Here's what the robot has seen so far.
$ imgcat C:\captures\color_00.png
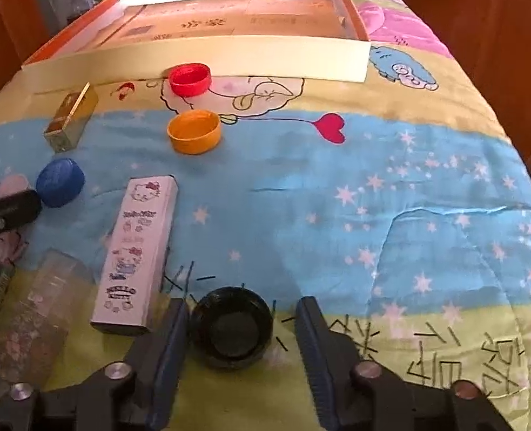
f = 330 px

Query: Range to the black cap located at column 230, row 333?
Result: Approx. 0.121 metres.
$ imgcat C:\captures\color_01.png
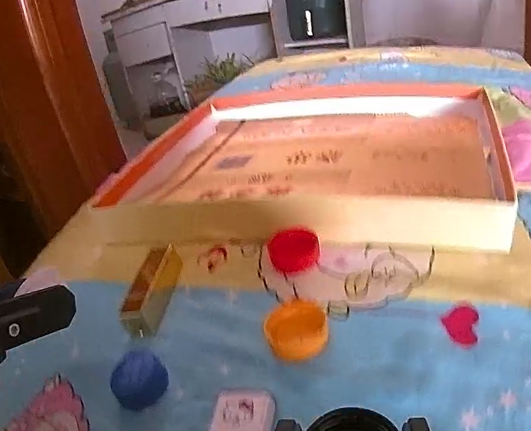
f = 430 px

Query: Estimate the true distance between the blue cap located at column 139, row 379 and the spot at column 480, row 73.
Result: Approx. 0.568 metres.
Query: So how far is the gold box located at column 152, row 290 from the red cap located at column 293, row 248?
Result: Approx. 0.087 metres.
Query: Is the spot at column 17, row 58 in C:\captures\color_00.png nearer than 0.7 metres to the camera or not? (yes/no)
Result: Yes.
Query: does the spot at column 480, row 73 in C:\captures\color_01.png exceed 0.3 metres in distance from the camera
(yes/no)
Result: Yes.
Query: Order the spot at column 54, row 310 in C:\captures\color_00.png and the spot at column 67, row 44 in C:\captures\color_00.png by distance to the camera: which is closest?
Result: The spot at column 54, row 310 in C:\captures\color_00.png.
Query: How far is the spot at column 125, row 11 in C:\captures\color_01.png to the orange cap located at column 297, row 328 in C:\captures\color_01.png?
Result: Approx. 2.119 metres.
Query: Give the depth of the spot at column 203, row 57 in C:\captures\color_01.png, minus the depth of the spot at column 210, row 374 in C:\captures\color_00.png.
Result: 2.050 metres.
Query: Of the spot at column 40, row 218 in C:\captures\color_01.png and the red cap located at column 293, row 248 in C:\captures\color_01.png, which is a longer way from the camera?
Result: The spot at column 40, row 218 in C:\captures\color_01.png.
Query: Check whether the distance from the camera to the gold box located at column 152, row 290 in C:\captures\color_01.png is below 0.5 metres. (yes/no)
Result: Yes.
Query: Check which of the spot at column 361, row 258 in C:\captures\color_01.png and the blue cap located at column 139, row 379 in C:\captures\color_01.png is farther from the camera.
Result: The spot at column 361, row 258 in C:\captures\color_01.png.
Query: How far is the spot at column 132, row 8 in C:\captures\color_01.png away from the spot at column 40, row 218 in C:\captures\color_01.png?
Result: Approx. 1.819 metres.
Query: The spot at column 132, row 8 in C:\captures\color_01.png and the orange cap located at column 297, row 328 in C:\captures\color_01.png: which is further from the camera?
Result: The spot at column 132, row 8 in C:\captures\color_01.png.
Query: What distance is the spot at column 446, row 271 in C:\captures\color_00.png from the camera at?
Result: Approx. 0.135 metres.
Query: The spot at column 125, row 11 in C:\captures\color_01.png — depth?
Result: Approx. 1.861 metres.
